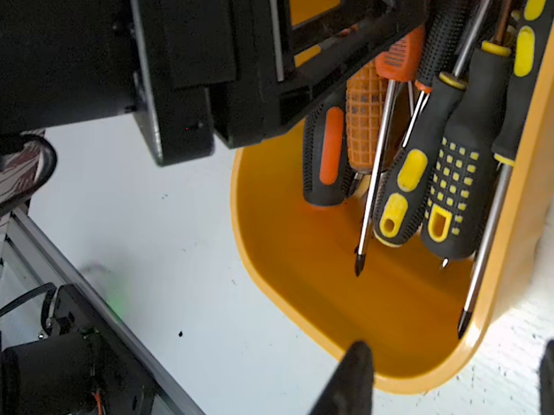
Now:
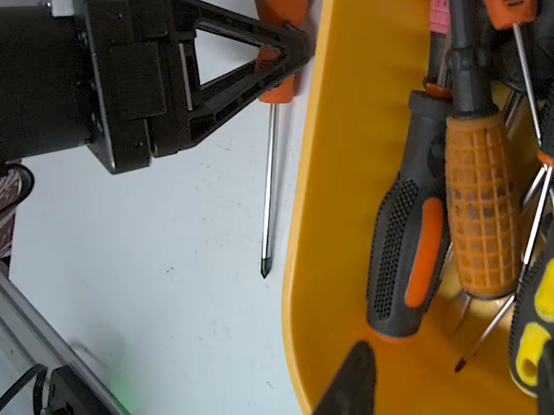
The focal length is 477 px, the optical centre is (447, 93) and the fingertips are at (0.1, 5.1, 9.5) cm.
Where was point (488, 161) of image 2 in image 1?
[368, 76]
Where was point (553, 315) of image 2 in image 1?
[409, 187]
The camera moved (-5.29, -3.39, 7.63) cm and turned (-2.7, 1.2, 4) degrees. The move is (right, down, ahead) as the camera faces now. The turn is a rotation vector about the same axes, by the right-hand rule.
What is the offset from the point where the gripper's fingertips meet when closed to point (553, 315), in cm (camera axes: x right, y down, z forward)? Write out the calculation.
Same point in image 1: (409, 187)
Lens distortion: small
Without the rotation = (409, 187) rotated by (2.7, -1.2, -4) degrees = (405, 167)
Parallax in x = 405 - 553 = -148 px
Pixels from centre = 405 - 447 = -42 px
Depth = (focal length × move right - pixels from centre × move ahead) / parallax = (477 × (-5.29) - (-42) × 7.63) / (-148) = (-2523.33 - (-320.46)) / (-148) = -2202.87 / (-148) = 14.9 cm
Right of the camera ≈ 3.3 cm
Down from the camera ≈ 6.5 cm
Offset = (right, down, depth) - fingertips = (3.3, 6.5, 14.9) - (0.1, 5.1, 9.5) = (3.2, 1.4, 5.4) cm
Is that point where the fingertips would close? no
